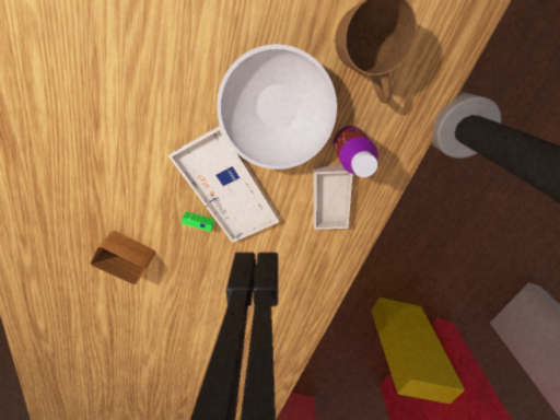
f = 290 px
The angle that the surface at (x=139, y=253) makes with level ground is 90°.
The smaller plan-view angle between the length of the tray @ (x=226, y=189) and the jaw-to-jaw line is 62°.
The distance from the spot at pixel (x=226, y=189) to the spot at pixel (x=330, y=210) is 18.8 cm.
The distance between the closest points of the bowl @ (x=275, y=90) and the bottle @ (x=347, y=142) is 1.9 cm.
